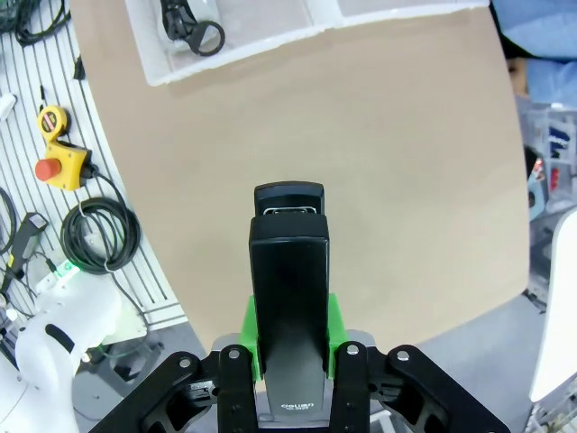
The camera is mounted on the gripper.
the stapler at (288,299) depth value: 10.9 cm.
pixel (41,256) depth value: 56.1 cm.
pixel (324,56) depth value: 37.8 cm.
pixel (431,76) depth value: 38.9 cm.
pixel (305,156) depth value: 41.6 cm.
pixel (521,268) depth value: 49.5 cm.
